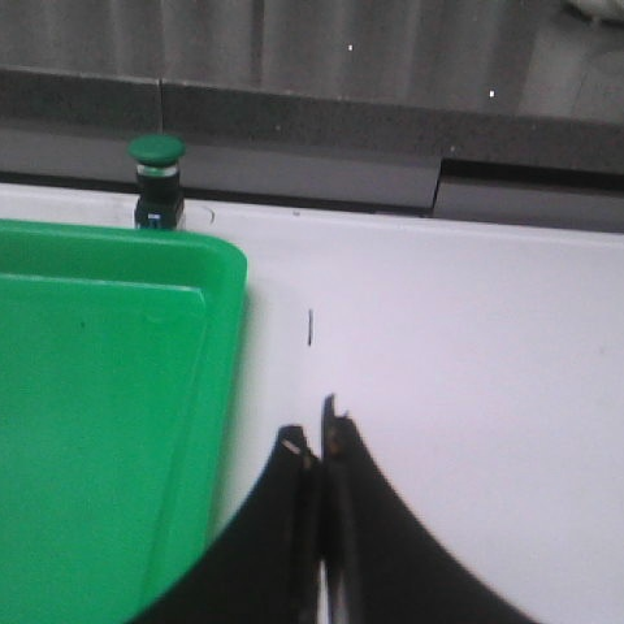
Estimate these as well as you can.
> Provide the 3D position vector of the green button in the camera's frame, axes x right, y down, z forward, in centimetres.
(-9.8, -9.6, 42.1)
